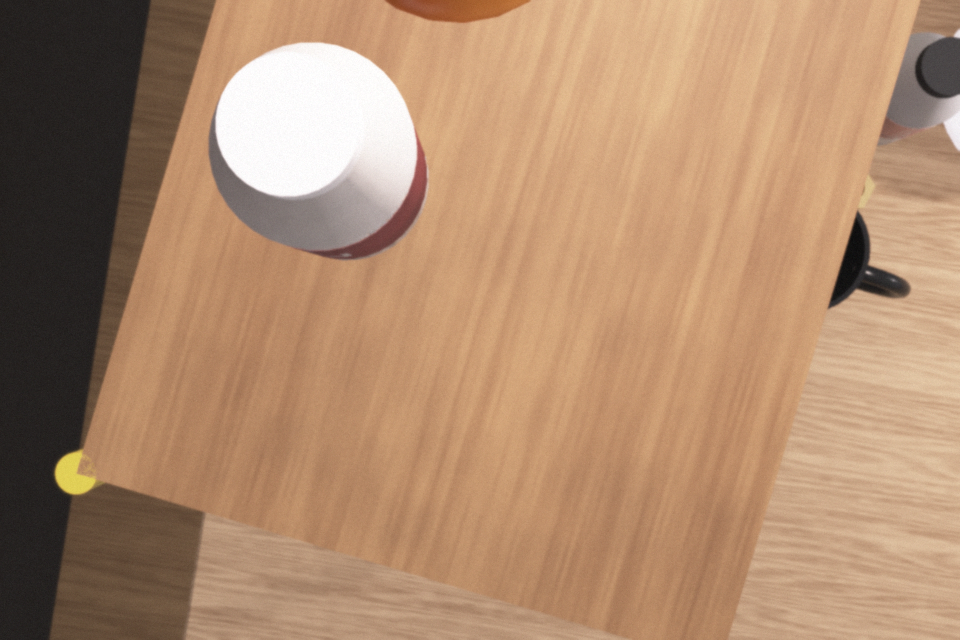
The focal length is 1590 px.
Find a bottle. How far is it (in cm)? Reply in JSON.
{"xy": [319, 152], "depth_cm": 33.4}
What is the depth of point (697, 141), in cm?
48.2
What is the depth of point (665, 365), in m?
0.482
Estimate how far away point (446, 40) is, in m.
0.482
